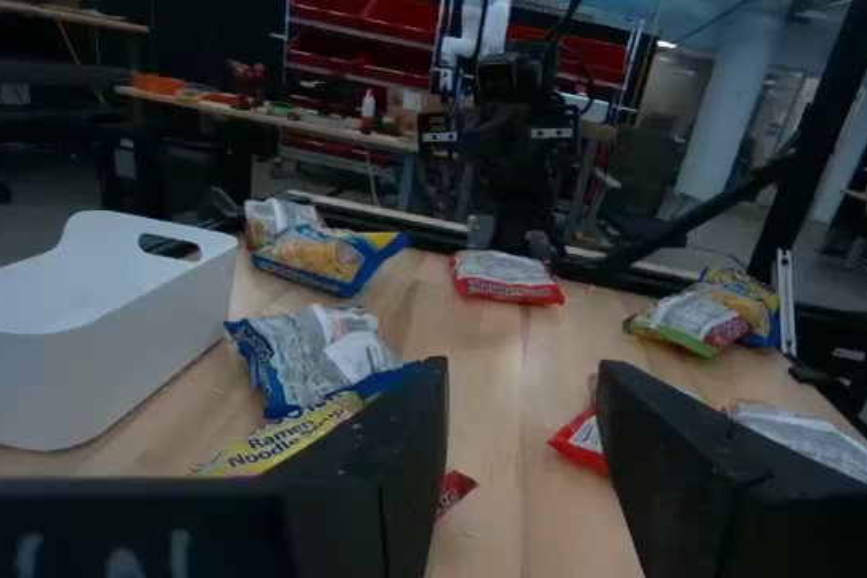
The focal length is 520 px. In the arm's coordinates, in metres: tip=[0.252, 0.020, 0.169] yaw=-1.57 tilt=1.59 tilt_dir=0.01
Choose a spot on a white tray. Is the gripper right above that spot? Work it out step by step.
White tray: at (82, 363)
Spot straight below the gripper: below the image
Offset right in the image ≈ -0.217 m
Offset up in the image ≈ 0.162 m
Image right, in the arm's axes = (cos(yaw), sin(yaw)) = (cos(-1.57), sin(-1.57)) = (0.001, -1.000)
Image up, in the arm's axes = (-sin(yaw), cos(yaw)) = (1.000, 0.001)
Move = offset right · image right + offset up · image up = -0.217 · (0.001, -1.000) + 0.162 · (1.000, 0.001) = (0.162, 0.217) m
New position = tip + move = (0.252, 0.020) + (0.162, 0.217) = (0.414, 0.237) m
Length of the move = √(0.162² + 0.217²) = 0.271 m
Lined up (within 0.02 m)? 0.271 ≥ 0.02, so no
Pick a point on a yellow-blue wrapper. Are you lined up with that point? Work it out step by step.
Yellow-blue wrapper: at (289, 434)
Spot straight below the gripper: below the image
Offset right in the image ≈ -0.095 m
Offset up in the image ≈ 0.151 m
Image right, in the arm's axes = (cos(yaw), sin(yaw)) = (cos(-1.57), sin(-1.57)) = (0.001, -1.000)
Image up, in the arm's axes = (-sin(yaw), cos(yaw)) = (1.000, 0.001)
Move = offset right · image right + offset up · image up = -0.095 · (0.001, -1.000) + 0.151 · (1.000, 0.001) = (0.151, 0.095) m
New position = tip + move = (0.252, 0.020) + (0.151, 0.095) = (0.403, 0.115) m
Length of the move = √(0.151² + 0.095²) = 0.178 m
Lined up (within 0.02 m)? 0.178 ≥ 0.02, so no
